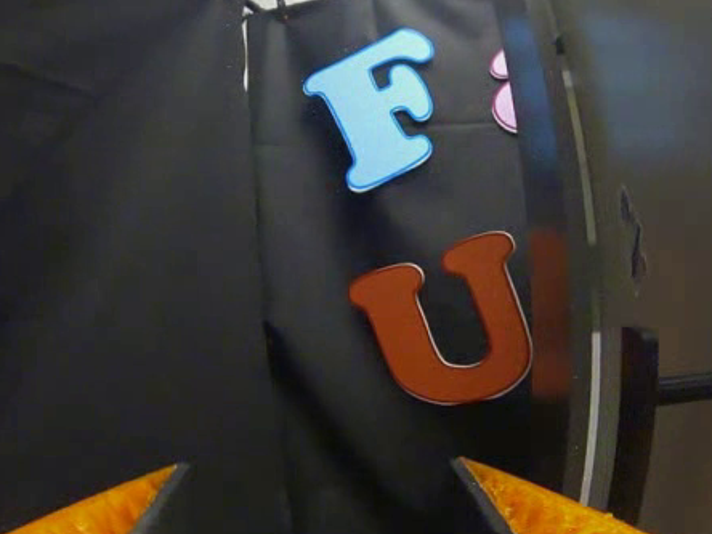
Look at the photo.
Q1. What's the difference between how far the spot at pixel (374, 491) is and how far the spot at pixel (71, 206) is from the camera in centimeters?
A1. 41.6

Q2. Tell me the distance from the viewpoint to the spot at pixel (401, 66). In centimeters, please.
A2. 101.1

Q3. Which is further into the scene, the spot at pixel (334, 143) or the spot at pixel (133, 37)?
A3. spot at pixel (334, 143)

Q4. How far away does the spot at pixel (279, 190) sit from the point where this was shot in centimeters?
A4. 106.1

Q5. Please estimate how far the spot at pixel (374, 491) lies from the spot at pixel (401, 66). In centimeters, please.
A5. 103.6

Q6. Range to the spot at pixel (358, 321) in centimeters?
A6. 104.9

